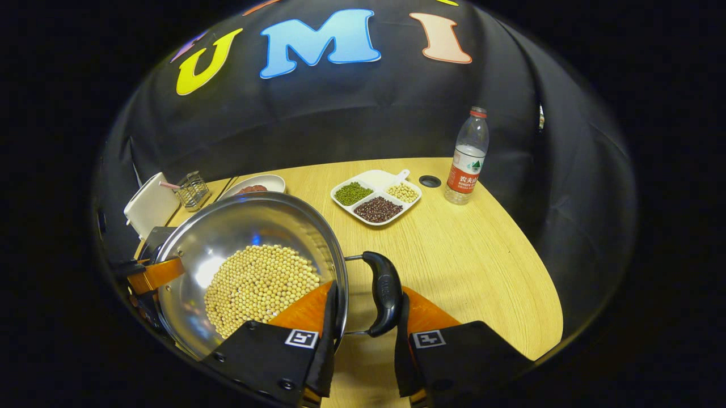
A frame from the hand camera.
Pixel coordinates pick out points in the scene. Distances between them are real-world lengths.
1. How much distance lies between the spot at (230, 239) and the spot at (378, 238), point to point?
24.1 centimeters.
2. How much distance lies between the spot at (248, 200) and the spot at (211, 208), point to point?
7.1 centimeters.
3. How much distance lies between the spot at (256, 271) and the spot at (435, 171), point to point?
50.4 centimeters.
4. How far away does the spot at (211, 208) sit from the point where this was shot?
19.6 centimeters.
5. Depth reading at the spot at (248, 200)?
20.6 centimeters.
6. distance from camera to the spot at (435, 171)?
49.0 centimeters.
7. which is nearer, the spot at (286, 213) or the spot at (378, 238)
The spot at (286, 213).
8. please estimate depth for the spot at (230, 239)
21.1 centimeters.
